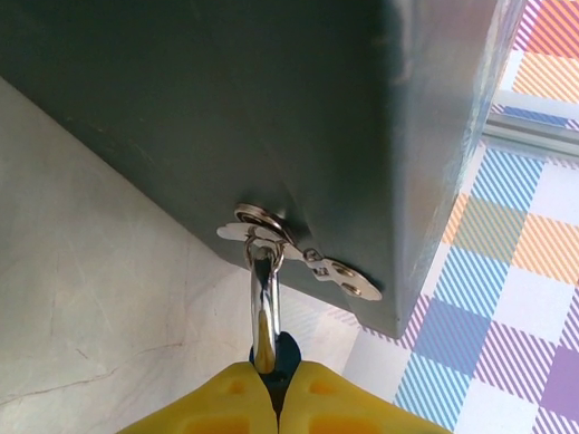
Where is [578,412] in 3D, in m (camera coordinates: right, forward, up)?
(0.383, 0.583, -0.259)

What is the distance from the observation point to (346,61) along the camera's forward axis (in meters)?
0.040

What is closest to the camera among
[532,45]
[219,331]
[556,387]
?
[219,331]

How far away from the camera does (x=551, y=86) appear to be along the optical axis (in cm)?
59.6

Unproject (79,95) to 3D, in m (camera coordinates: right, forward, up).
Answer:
(-0.034, 0.071, 0.020)

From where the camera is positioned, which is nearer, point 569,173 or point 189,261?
point 189,261

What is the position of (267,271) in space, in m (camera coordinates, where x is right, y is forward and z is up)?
(-0.005, 0.094, -0.012)

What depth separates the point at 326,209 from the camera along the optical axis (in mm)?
72

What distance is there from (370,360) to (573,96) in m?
0.465

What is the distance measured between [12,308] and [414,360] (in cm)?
64.0

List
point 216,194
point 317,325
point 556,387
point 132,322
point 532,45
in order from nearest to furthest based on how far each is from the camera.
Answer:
point 216,194
point 132,322
point 317,325
point 532,45
point 556,387

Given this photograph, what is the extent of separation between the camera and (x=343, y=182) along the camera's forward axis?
6.1cm

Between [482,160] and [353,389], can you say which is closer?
[353,389]

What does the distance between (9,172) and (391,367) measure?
65.3 cm

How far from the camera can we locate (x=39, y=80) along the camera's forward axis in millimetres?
72

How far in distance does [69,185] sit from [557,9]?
22.13 inches

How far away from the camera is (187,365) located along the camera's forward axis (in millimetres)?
179

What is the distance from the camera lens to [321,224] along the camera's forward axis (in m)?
0.080

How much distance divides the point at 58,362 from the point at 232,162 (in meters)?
0.081

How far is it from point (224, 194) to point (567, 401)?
0.681 m

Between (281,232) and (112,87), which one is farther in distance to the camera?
(281,232)

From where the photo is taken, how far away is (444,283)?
2.227 feet

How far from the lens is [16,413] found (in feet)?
0.342
